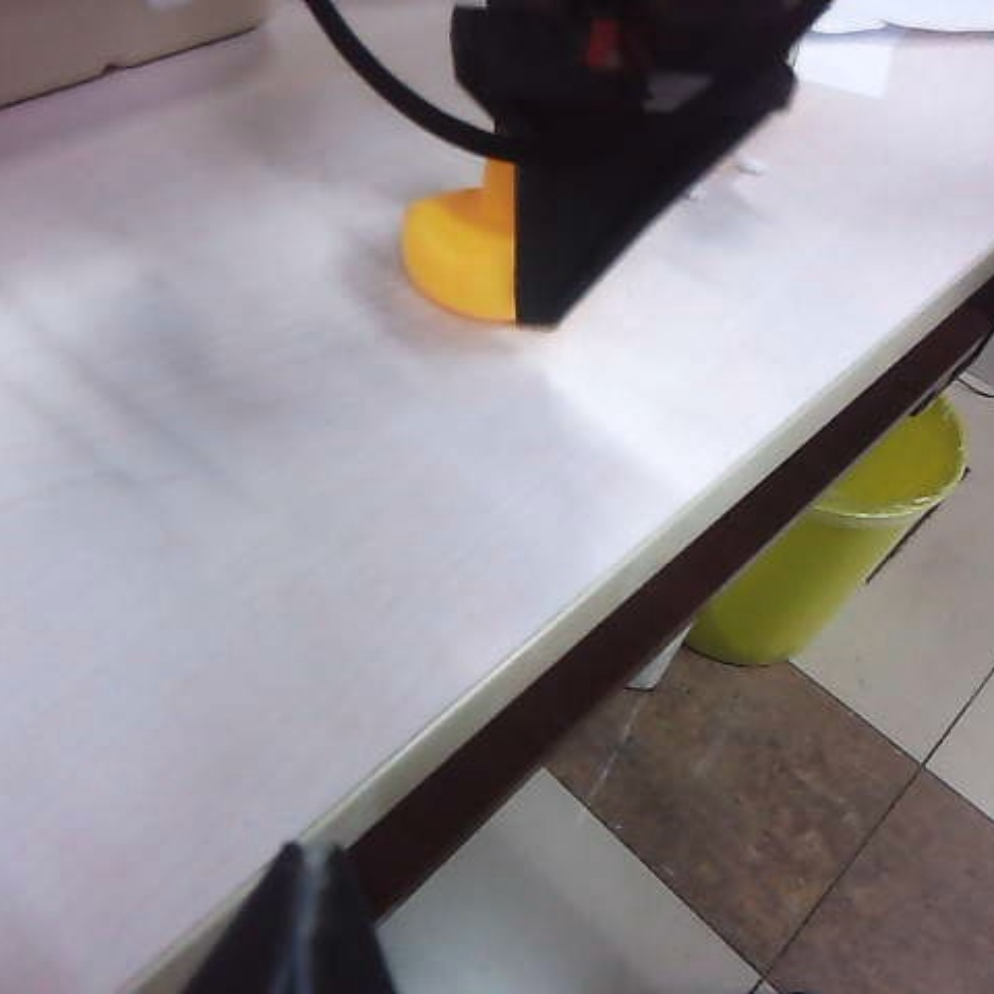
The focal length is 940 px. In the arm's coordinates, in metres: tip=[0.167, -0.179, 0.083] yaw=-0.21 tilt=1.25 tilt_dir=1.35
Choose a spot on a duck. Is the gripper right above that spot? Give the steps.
Duck: pixel (458, 253)
Where the gripper would land: below the picture
Error right in the picture ≈ 0.022 m
Error up in the picture ≈ 0.176 m
Picture right, in the arm's axes = (cos(yaw), sin(yaw)) = (cos(-0.21), sin(-0.21)) = (0.978, -0.208)
Picture up, in the arm's axes = (-sin(yaw), cos(yaw)) = (0.208, 0.978)
Move = error right · picture right + error up · picture up = 0.022 · (0.978, -0.208) + 0.176 · (0.208, 0.978) = (0.058, 0.168) m
Goal = tip + move = (0.167, -0.179) + (0.058, 0.168) = (0.225, -0.011) m
Length of the move = √(0.058² + 0.168²) = 0.178 m
Lined up (within 0.02 m)? 0.178 ≥ 0.02, so no
